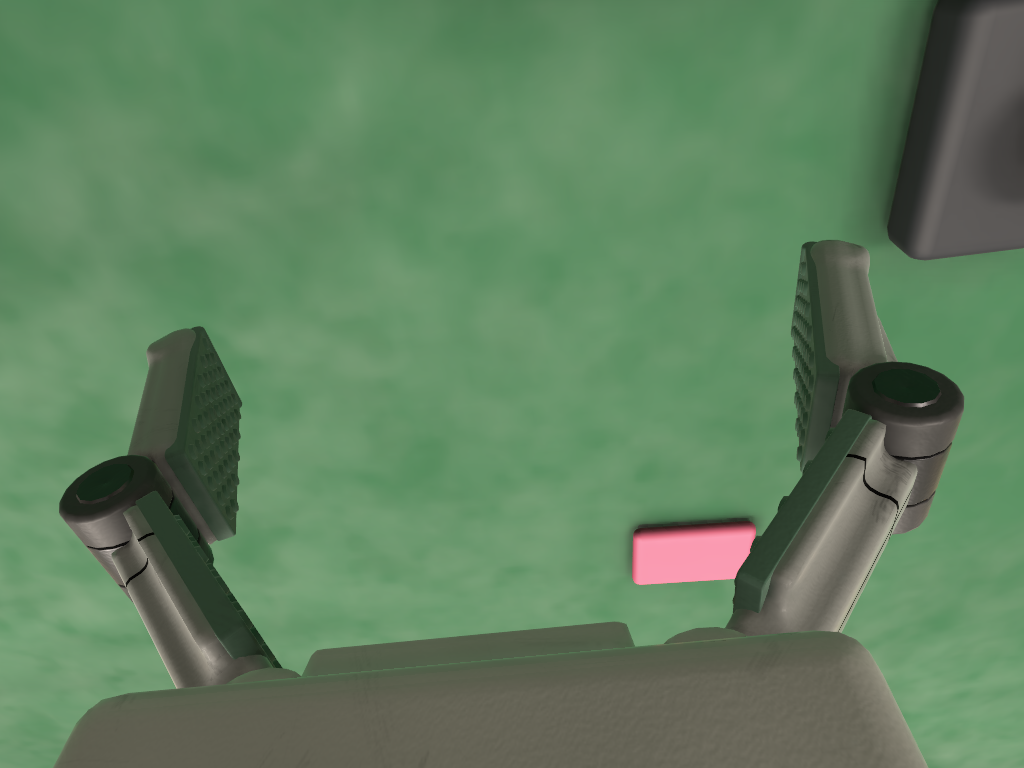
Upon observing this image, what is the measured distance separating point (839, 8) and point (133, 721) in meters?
0.35

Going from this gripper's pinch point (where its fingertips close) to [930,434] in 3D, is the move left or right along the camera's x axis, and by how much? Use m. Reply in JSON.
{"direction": "right", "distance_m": 0.065}

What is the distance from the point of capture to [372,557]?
504mm

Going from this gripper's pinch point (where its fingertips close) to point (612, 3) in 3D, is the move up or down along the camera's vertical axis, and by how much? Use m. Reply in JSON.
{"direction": "up", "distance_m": 0.153}

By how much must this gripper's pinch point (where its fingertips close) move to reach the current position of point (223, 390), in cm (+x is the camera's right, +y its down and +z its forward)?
(-6.7, 1.5, -0.2)

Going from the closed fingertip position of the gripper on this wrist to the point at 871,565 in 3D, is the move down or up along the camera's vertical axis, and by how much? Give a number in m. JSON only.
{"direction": "down", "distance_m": 0.039}

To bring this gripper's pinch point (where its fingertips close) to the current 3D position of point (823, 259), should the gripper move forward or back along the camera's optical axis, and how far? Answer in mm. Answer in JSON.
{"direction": "back", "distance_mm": 22}

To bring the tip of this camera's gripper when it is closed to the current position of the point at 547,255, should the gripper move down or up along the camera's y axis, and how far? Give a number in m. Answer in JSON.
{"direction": "up", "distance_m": 0.057}

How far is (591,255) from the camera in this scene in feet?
1.16

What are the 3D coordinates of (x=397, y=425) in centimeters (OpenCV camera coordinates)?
(-7.5, 2.7, 42.5)

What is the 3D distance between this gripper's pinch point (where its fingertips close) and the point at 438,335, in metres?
0.23

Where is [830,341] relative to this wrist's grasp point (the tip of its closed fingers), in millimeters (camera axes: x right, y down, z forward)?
(59, 6, -44)

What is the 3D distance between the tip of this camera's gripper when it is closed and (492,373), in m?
0.24

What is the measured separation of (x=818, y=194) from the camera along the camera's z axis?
1.099ft

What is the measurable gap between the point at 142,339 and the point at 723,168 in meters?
0.34

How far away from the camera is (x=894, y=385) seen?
101mm

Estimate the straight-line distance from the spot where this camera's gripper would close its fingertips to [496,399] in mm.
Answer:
256

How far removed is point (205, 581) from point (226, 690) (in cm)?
3.3

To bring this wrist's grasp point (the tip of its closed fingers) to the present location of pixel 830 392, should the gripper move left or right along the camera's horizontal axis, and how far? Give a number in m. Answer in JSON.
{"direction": "right", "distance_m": 0.057}

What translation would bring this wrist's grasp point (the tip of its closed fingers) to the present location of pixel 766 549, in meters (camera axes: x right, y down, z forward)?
(0.035, 0.035, -0.075)
